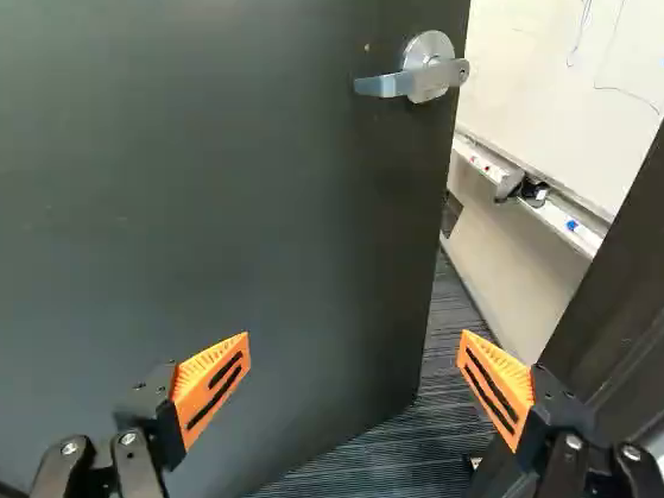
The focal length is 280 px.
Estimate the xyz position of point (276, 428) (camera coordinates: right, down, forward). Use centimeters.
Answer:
(-14.4, 46.1, 69.1)

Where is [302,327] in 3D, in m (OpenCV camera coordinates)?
(-0.059, 0.159, 0.560)

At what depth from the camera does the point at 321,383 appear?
0.678 metres

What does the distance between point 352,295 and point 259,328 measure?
7.55 inches

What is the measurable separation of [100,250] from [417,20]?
1.614 feet

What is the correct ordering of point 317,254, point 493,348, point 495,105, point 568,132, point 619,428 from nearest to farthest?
1. point 493,348
2. point 619,428
3. point 317,254
4. point 568,132
5. point 495,105

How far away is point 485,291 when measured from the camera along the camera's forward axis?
4.263ft

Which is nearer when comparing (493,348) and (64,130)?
(493,348)

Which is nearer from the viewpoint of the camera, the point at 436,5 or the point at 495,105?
the point at 436,5

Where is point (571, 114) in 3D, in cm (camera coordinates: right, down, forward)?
(56.5, -31.6, 65.9)

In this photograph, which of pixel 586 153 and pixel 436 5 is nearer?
pixel 436 5

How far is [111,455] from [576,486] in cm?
15.9

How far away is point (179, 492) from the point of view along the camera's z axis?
2.167 ft

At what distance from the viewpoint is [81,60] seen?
283mm

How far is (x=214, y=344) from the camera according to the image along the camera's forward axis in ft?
1.614

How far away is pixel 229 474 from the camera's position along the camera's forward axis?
0.709 m

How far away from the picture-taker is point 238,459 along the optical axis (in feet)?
2.256

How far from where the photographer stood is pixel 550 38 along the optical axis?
27.79 inches

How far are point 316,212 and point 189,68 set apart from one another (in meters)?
0.227

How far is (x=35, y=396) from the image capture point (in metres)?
0.404

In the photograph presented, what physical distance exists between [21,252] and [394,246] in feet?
1.730

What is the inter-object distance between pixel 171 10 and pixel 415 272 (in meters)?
0.548

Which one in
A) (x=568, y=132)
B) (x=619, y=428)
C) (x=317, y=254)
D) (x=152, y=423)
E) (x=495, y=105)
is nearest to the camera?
(x=152, y=423)
